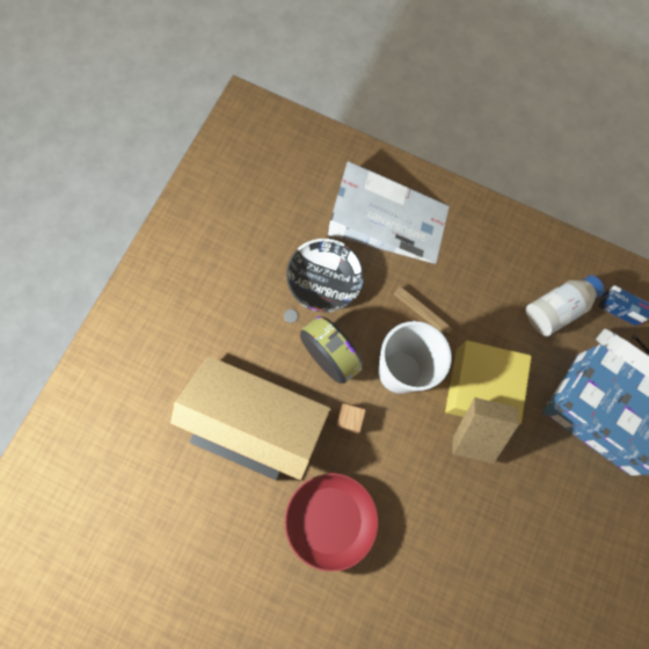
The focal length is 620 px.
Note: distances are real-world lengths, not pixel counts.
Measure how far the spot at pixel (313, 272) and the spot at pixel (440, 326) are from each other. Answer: around 18.2 centimeters
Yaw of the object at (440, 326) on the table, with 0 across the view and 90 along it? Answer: around 40 degrees
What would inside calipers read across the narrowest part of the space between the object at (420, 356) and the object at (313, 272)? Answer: around 7.5 centimeters
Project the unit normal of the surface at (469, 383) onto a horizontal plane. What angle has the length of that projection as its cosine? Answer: around 90 degrees
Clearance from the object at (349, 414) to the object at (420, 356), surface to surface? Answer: around 4.2 centimeters
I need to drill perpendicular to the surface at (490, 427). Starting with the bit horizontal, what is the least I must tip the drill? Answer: around 31 degrees
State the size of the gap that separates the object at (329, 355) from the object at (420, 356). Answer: around 2.2 centimeters
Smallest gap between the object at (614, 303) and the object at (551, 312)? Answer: around 0.9 centimeters
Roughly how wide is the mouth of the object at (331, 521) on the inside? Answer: around 10.5 centimeters
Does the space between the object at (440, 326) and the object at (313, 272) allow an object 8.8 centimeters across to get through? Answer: nope
